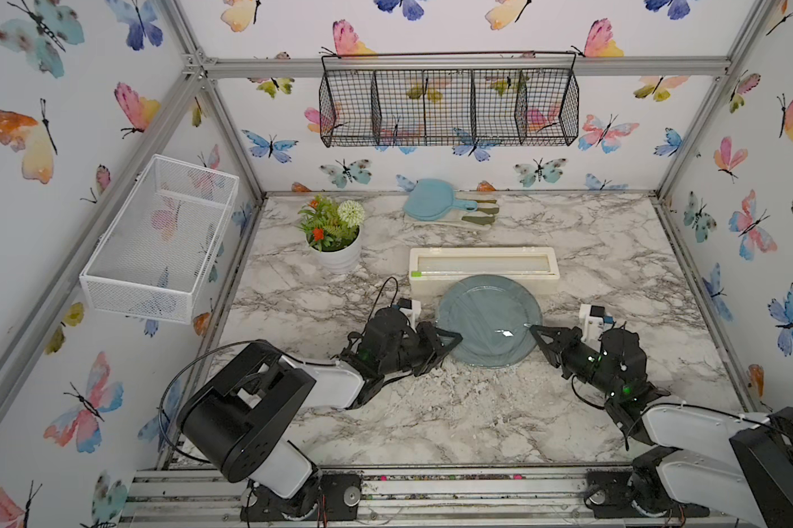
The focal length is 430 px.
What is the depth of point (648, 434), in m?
0.637
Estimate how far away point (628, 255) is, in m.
1.099
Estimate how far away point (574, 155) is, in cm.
117.5
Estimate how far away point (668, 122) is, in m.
1.079
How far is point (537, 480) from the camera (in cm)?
77.5
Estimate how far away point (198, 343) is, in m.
0.988
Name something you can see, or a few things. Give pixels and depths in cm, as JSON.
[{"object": "white pot with plant", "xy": [332, 232], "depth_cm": 94.9}, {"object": "aluminium base rail", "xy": [432, 495], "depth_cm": 76.7}]
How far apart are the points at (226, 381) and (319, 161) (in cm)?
81.4
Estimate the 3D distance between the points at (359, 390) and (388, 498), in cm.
26.0
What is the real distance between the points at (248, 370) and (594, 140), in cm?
99.4
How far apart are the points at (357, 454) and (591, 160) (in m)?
0.922
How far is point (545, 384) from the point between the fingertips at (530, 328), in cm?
13.1
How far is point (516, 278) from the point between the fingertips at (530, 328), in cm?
13.7
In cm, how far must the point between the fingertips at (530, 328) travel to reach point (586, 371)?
14.4
